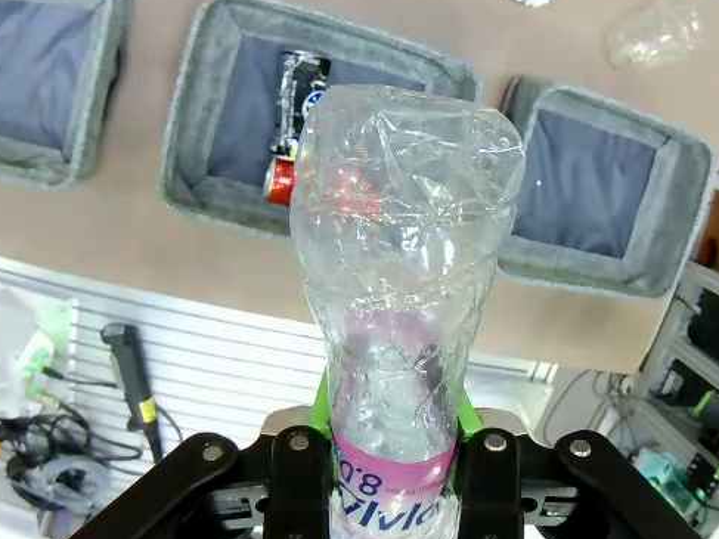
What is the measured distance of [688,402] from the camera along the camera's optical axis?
5.783 feet

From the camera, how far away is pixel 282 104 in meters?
0.508

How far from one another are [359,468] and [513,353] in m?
0.639

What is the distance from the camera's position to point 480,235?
0.101 m

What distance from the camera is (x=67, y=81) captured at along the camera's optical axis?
0.499m

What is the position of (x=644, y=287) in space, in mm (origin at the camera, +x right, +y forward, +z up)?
(389, 663, -27)

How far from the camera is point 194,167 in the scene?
0.548m

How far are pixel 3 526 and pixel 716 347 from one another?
216.4 cm

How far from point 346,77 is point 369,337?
0.495 meters

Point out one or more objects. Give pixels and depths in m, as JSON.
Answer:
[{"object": "bottle", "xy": [400, 269], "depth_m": 0.100}]

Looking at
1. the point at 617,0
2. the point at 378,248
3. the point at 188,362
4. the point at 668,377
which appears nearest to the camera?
the point at 378,248

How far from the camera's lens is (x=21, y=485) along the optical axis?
0.793 metres

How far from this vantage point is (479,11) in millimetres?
549

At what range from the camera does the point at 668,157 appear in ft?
2.085

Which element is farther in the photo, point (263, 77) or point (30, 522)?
point (30, 522)

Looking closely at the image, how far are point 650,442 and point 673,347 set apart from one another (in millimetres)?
633

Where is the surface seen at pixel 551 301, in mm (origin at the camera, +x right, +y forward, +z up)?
(261, 698, -46)

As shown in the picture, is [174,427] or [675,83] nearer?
[675,83]
